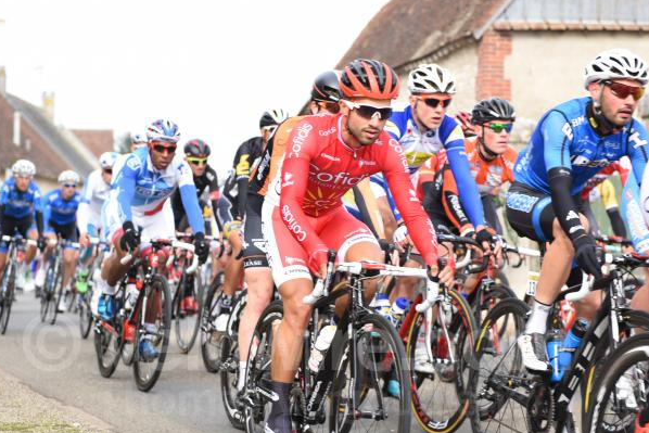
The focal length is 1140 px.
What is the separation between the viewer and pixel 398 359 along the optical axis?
17.0ft

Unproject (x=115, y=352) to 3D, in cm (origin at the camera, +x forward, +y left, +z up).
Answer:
(1017, 188, -122)

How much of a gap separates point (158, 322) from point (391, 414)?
4.40 metres

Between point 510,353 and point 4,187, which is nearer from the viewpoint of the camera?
point 510,353

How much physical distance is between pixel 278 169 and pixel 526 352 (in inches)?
64.6

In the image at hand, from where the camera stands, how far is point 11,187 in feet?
51.3

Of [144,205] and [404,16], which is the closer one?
[144,205]

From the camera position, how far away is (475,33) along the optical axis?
79.5 ft

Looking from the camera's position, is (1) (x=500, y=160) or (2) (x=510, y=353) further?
(1) (x=500, y=160)

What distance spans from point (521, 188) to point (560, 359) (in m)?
1.25

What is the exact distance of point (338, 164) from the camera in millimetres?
5996

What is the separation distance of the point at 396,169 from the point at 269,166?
103 centimetres

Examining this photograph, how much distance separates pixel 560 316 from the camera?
241 inches

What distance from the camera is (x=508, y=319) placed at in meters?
6.63

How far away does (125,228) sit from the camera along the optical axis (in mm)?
9319

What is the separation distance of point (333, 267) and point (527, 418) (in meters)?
1.38

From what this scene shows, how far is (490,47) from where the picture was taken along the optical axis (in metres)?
24.2

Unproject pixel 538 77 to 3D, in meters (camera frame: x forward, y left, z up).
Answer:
(24.26, -4.55, 2.95)

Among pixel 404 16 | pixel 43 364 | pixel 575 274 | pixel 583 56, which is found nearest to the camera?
pixel 575 274

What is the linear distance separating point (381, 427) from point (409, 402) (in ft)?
1.53

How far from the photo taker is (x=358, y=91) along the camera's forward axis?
224 inches

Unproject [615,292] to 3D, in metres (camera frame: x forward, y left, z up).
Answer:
(5.34, -1.36, -0.36)

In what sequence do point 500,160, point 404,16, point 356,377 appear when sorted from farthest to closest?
point 404,16 > point 500,160 > point 356,377
